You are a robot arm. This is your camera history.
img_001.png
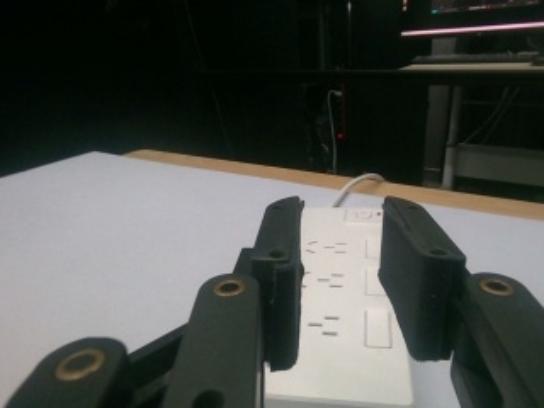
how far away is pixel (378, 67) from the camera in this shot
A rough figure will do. about 7 feet
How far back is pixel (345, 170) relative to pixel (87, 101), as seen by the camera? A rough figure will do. about 3 feet
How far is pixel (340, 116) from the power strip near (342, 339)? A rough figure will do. about 7 feet
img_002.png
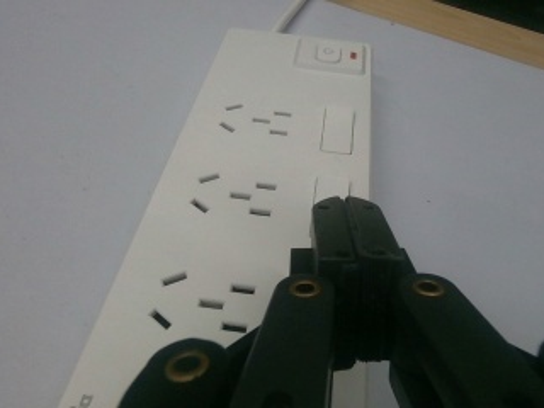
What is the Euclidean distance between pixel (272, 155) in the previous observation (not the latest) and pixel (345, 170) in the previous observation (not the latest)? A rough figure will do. about 2 feet
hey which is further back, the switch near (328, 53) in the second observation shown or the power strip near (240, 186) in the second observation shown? the switch
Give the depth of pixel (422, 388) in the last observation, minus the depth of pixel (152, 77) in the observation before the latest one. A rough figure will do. -5 feet
